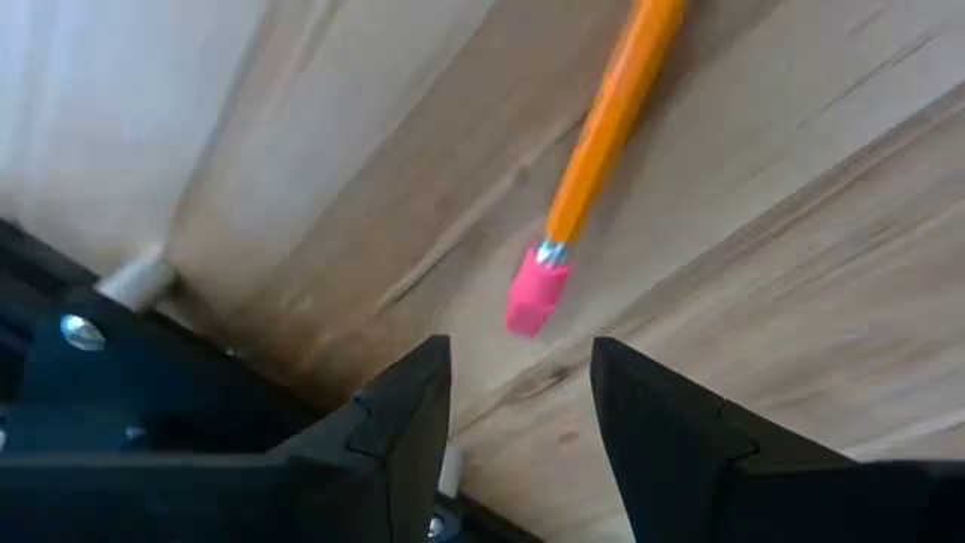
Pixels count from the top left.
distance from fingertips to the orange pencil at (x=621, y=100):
5.7cm
